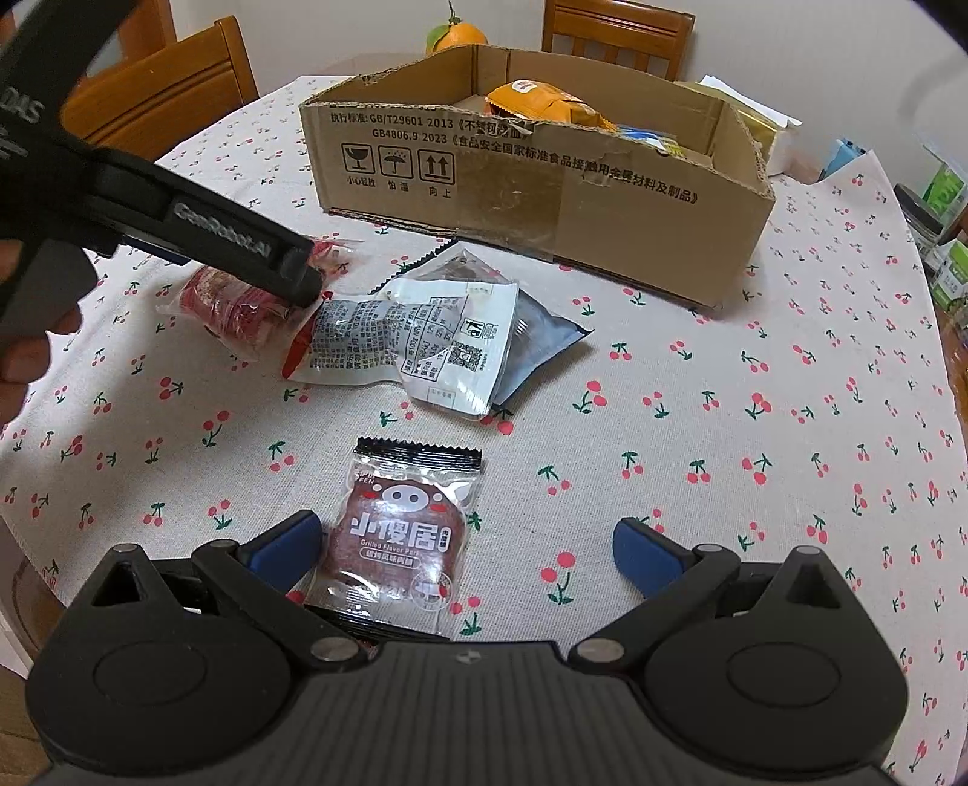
Estimate the real-world distance between the cardboard box at pixel <405, 146> and the brown pork-jerky packet at pixel <391, 566>.
197 mm

how wide the brown pork-jerky packet is?
45 mm

Which one's further back, the cardboard box at pixel <405, 146> or the brown pork-jerky packet?
the cardboard box

